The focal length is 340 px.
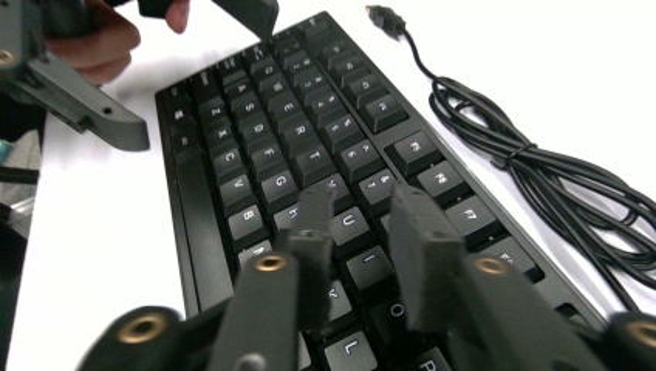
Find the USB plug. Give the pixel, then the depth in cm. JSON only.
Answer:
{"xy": [384, 17], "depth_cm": 22.1}

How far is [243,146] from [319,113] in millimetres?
43

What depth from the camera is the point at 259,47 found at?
0.215 m

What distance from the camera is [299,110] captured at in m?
0.174

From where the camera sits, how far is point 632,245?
12.3 cm

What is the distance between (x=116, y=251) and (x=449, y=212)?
16.5 cm

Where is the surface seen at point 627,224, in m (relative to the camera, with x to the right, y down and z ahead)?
(0.111, 0.014, 0.123)

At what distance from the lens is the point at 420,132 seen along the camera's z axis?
14.8 cm

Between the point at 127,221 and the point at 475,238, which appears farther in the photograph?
the point at 127,221

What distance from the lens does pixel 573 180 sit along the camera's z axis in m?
0.134

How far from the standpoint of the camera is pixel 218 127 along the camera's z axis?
0.183 m

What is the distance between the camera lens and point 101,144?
0.226 meters

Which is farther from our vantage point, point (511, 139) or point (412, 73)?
point (412, 73)

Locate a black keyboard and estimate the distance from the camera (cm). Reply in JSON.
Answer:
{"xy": [294, 132], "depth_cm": 16.6}

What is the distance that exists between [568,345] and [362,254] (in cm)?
7.9

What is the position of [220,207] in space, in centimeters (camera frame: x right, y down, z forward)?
(-5.0, 1.0, 15.8)

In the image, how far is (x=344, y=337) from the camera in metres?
0.112

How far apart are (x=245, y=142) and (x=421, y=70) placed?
0.341 ft
